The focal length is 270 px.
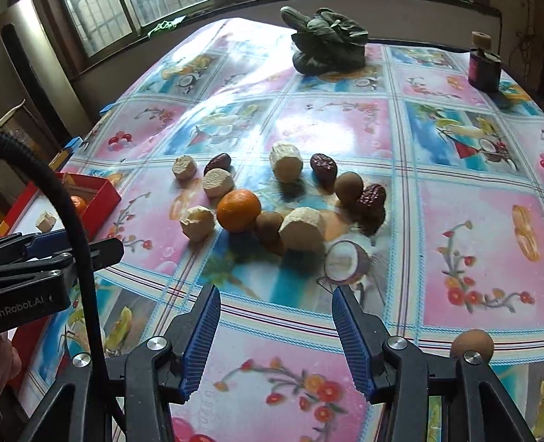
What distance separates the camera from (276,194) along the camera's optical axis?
221mm

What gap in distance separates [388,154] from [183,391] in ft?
0.77

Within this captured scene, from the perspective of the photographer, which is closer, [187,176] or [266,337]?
[266,337]

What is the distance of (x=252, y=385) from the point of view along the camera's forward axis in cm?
13.0

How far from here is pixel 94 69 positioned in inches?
53.38

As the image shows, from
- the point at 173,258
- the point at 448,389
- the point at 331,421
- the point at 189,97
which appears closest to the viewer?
the point at 448,389

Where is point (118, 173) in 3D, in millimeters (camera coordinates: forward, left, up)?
(318, 210, 65)

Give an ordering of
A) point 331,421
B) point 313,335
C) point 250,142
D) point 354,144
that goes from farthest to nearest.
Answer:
point 250,142, point 354,144, point 313,335, point 331,421

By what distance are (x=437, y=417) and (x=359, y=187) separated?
160mm

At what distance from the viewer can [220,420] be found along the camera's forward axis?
0.386ft

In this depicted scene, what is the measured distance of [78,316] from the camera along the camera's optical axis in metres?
0.18

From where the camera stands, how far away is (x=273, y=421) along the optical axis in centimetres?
11.4

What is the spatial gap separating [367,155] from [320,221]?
102 millimetres

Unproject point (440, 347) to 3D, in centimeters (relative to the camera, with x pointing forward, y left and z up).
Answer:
(11.7, -9.6, -7.1)

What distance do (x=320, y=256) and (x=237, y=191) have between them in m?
0.08

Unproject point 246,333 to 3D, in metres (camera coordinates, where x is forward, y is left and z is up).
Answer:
(0.151, 0.015, -0.068)

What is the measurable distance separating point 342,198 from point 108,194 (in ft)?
0.79

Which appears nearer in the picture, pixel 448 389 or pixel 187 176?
pixel 448 389

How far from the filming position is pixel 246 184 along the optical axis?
0.24 meters

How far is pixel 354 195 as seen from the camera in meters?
0.19

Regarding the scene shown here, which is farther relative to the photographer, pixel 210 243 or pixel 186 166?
pixel 186 166

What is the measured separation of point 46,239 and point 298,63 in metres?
0.42

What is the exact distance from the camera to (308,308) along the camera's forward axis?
6.08 inches
